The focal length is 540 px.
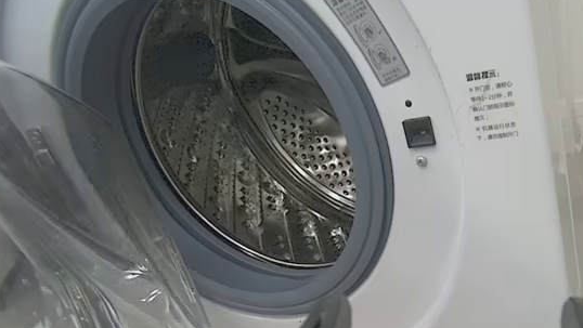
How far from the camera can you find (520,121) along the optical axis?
31.5 cm

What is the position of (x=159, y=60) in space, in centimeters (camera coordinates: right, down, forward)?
(-12.4, -10.1, 59.2)

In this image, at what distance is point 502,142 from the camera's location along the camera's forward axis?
0.33m

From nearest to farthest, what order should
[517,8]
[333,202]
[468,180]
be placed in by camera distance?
1. [517,8]
2. [468,180]
3. [333,202]

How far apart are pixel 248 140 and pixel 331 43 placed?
1.329 feet

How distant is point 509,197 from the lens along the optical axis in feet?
1.10

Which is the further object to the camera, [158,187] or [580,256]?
[158,187]

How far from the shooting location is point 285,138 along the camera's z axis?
0.78 meters

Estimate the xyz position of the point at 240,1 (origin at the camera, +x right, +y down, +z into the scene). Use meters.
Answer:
(-0.031, -0.109, 0.395)

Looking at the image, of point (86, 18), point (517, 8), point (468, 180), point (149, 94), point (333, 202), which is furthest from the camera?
point (333, 202)

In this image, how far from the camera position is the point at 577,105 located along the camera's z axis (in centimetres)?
40.1

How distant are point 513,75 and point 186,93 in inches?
17.52

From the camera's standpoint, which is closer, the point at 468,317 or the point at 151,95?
the point at 468,317

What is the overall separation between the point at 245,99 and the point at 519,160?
0.49 m

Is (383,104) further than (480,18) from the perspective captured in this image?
Yes

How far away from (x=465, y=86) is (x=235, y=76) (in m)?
0.46

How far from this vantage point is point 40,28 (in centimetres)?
51.9

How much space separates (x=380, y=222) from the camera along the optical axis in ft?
1.36

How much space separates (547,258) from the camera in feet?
1.10

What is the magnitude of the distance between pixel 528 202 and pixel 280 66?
464 mm

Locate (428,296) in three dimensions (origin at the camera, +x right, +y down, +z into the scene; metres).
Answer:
(0.109, 0.107, 0.415)

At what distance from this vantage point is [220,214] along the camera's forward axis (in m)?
0.63

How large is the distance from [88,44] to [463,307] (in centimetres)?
36.9
